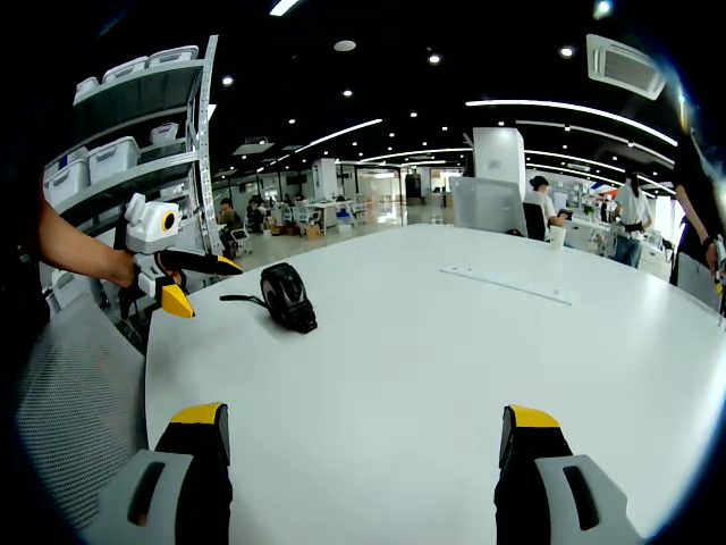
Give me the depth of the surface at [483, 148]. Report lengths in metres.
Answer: 4.37 metres
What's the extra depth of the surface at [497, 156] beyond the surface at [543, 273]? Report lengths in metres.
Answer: 3.81 metres
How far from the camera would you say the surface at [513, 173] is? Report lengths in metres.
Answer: 4.21 metres
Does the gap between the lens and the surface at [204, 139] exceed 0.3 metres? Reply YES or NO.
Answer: YES
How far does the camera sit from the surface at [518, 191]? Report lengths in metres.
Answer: 1.07 metres
